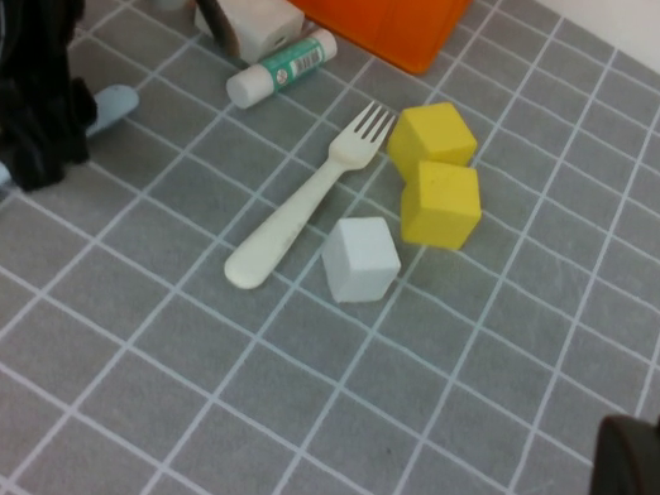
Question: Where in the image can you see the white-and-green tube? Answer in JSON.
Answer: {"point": [281, 70]}

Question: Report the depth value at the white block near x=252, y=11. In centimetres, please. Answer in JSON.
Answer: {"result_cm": 48}

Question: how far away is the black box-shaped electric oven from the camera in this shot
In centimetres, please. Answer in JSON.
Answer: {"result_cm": null}

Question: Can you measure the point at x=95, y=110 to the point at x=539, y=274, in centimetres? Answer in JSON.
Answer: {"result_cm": 26}

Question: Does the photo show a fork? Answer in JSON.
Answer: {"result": true}

